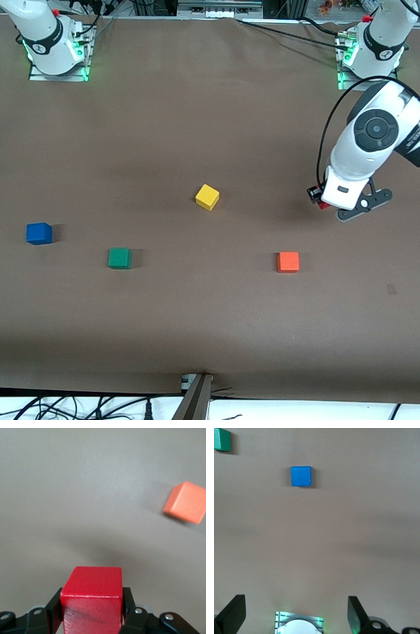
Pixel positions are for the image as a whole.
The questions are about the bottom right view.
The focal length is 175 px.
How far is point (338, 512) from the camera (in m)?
0.531
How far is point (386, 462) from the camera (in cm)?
47.0
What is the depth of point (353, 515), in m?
0.530
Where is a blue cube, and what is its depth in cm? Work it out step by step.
Pixel: (301, 475)
Edge pixels: (290, 476), (311, 476)
Size in pixels = 311 - 290 = 21 px
Physical size: about 5.6 cm
Distance from the camera = focal length * physical size / size in pixels = 175 * 5.6 / 21 = 46.7 cm
